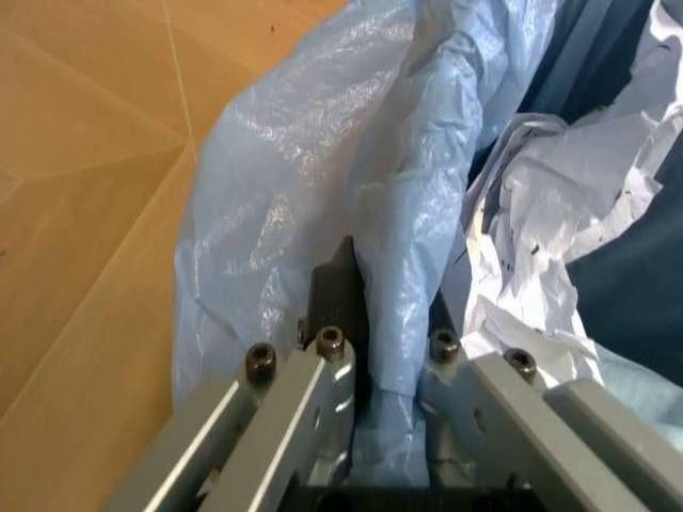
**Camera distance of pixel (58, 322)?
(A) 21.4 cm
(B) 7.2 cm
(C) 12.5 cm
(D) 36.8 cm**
D

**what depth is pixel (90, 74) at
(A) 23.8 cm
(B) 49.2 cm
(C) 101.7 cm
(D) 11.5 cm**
B

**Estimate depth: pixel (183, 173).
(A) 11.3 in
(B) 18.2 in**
B

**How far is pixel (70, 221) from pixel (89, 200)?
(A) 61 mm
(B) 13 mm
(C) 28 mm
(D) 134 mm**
C

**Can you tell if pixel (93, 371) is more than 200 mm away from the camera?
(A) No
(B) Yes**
B

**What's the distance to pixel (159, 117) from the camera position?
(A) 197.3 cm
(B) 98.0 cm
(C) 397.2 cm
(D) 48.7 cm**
D

